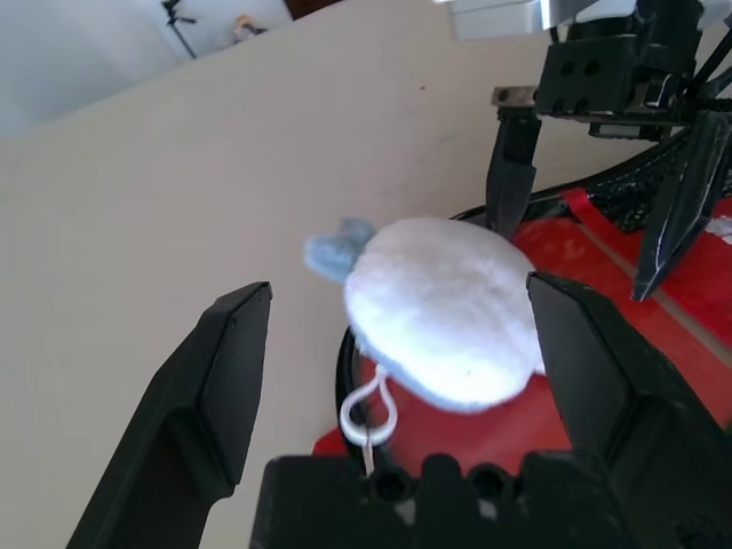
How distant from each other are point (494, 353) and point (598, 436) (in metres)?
0.093

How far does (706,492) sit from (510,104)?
8.00 inches

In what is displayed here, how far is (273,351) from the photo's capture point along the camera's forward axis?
299mm

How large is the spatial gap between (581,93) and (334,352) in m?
0.190

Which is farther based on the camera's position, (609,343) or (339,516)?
(609,343)

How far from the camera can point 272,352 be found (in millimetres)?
299

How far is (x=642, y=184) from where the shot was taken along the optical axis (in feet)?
0.828

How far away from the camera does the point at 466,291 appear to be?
180 mm

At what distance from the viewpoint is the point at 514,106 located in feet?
0.742

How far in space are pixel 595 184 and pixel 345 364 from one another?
17.7 cm

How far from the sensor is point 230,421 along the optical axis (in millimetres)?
90

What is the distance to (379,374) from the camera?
24.1cm

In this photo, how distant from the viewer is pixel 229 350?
0.093 metres

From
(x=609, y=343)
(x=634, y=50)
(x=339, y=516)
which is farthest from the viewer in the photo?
(x=634, y=50)

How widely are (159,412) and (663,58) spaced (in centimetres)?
21.4

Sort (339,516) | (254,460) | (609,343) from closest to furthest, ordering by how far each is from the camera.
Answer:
1. (339,516)
2. (609,343)
3. (254,460)

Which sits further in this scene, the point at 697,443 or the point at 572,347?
the point at 572,347

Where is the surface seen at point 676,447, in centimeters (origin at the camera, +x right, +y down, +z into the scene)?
(4.7, 2.6, 6.8)

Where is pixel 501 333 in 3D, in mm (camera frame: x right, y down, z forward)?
(53, 22, 177)

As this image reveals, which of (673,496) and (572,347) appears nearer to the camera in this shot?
(673,496)

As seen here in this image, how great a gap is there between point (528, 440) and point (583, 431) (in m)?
0.131

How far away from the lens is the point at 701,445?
6.4 centimetres

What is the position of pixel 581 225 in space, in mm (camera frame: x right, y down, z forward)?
(121, -29, 254)
